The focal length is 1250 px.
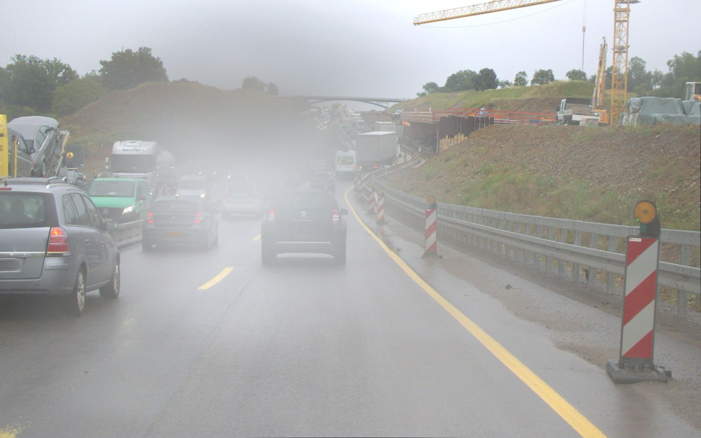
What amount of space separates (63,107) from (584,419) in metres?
7.72

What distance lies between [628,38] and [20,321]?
7.65 meters

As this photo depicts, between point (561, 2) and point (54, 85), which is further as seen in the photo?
point (54, 85)

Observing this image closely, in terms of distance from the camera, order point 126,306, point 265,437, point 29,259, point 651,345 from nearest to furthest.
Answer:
point 265,437 → point 651,345 → point 29,259 → point 126,306

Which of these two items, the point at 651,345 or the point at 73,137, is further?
the point at 73,137

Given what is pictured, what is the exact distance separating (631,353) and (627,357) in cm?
5

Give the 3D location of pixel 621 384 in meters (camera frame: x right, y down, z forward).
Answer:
(2.29, 1.41, 10.47)

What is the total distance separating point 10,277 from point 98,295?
0.99m

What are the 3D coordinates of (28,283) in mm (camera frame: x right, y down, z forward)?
(-3581, 763, 14028)

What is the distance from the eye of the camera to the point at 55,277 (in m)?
14.0

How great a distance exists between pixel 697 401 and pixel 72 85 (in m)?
7.72

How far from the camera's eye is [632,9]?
412 inches

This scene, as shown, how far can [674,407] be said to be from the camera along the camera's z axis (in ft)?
33.8

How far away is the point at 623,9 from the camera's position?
10513mm

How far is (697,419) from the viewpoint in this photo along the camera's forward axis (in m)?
10.3

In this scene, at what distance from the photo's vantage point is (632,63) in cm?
1053

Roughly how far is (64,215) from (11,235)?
62 centimetres

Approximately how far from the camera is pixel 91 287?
46.8 ft

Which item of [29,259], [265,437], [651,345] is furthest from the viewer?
[29,259]

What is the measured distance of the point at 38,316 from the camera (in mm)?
14555

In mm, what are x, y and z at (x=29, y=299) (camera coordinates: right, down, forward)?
(-3562, 944, 13995)

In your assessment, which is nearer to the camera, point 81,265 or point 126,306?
point 81,265

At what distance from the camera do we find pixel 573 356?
10.6m
